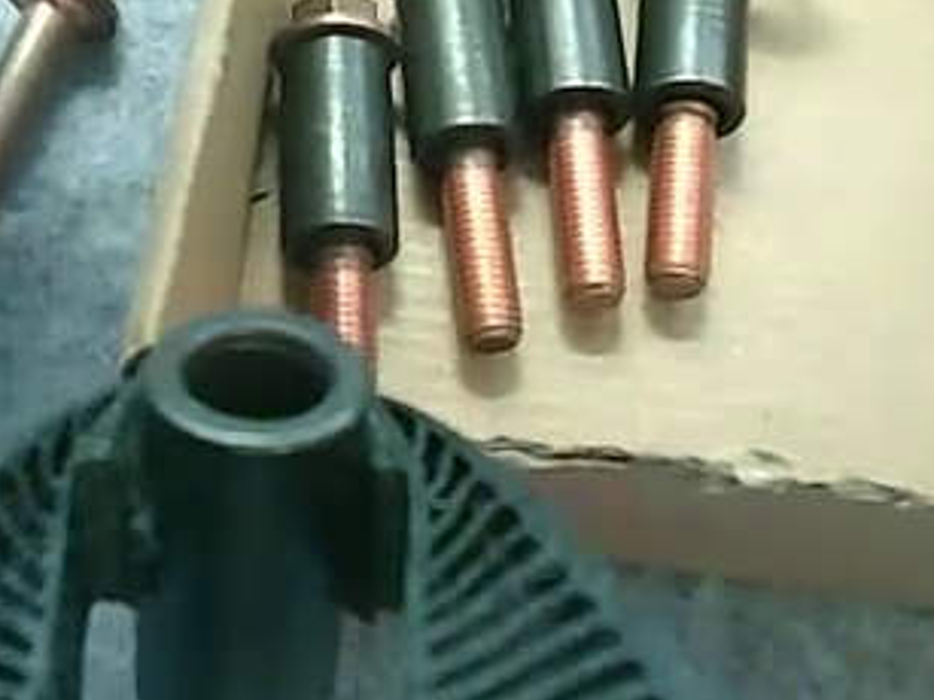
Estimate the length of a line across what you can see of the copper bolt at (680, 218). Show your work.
Physical size: about 3.2 cm
Edge pixels: (676, 300), (686, 102)
Size in pixels = sqrt((686 - 676)^2 + (300 - 102)^2) = 198 px
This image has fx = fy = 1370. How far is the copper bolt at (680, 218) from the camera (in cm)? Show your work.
Depth = focal length * physical size / size in pixels = 1370 * 3.2 / 198 = 22.1 cm
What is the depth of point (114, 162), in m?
0.22
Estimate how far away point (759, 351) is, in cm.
20.7
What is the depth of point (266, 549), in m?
0.11
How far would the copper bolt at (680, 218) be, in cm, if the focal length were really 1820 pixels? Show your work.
Depth = focal length * physical size / size in pixels = 1820 * 3.2 / 198 = 29.4 cm
